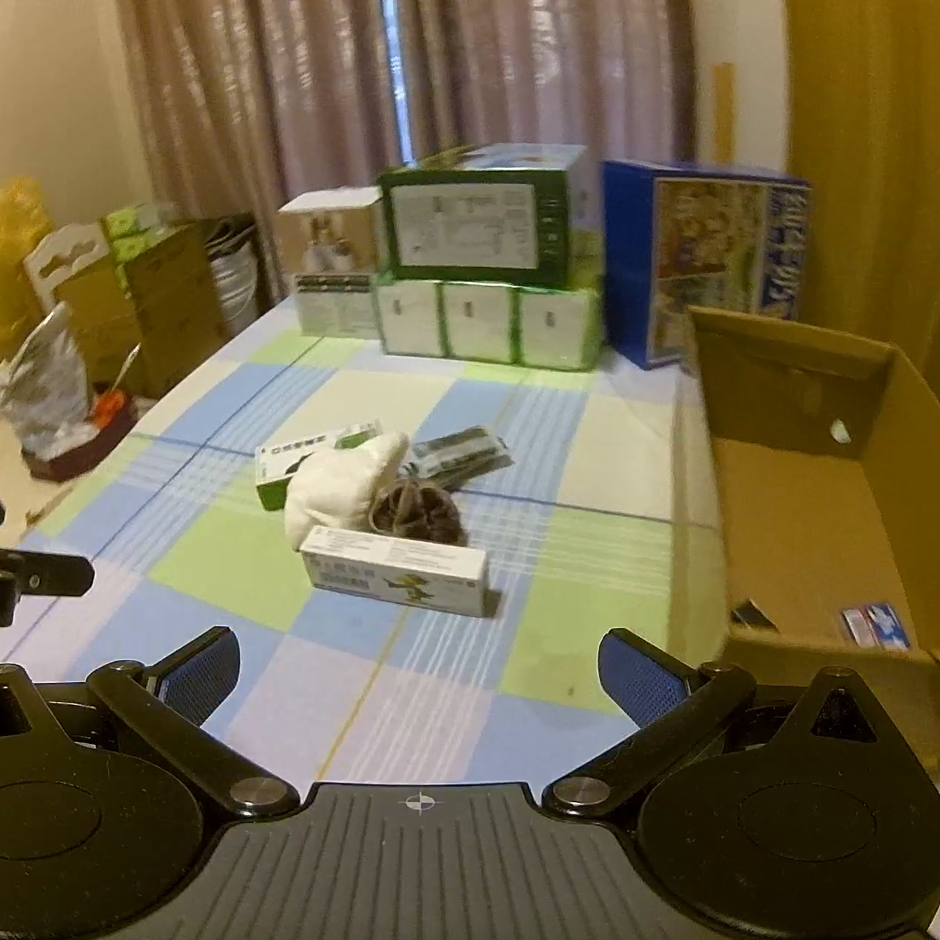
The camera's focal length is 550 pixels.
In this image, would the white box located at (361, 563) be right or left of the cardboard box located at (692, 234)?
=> Left
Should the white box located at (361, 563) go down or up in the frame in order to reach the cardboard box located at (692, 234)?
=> Up
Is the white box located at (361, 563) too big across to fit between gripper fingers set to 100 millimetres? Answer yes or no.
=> No
